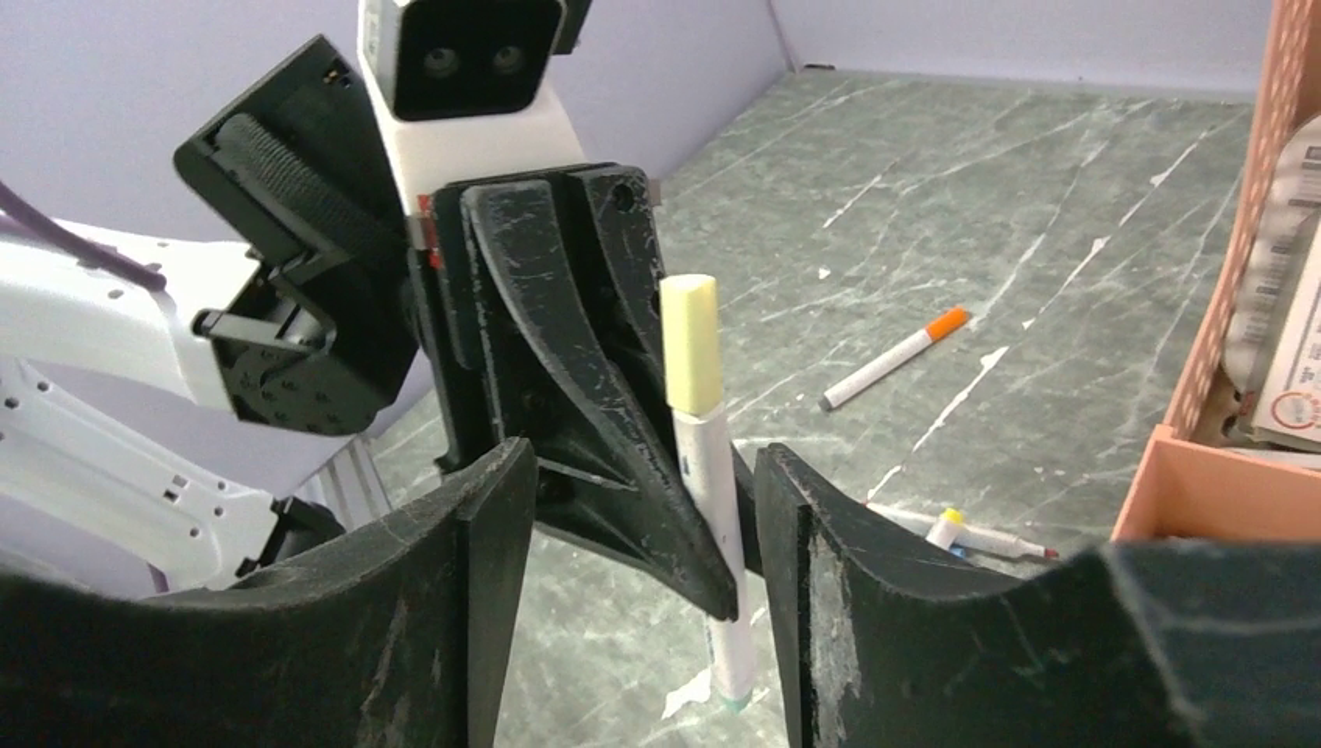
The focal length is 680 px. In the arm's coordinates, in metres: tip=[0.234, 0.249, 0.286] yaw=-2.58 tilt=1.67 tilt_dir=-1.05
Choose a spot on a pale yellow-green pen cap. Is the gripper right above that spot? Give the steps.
Pale yellow-green pen cap: at (690, 328)
Going straight down, the gripper lands at: (690, 509)
Gap right in the picture ~ 0.017 m
Gap up in the picture ~ 0.020 m
Picture right, in the arm's axes = (cos(yaw), sin(yaw)) = (cos(-2.58), sin(-2.58)) = (-0.846, -0.533)
Picture up, in the arm's axes = (-sin(yaw), cos(yaw)) = (0.533, -0.846)
Move = gap right * picture right + gap up * picture up = 0.017 * (-0.846, -0.533) + 0.020 * (0.533, -0.846) = (-0.004, -0.026) m
Target = tip + move = (0.234, 0.249) + (-0.004, -0.026) = (0.230, 0.223) m
Length of the move = sqrt((-0.004)**2 + (-0.026)**2) = 0.026 m
Lined up (within 0.02 m)? 0.026 >= 0.02, so no
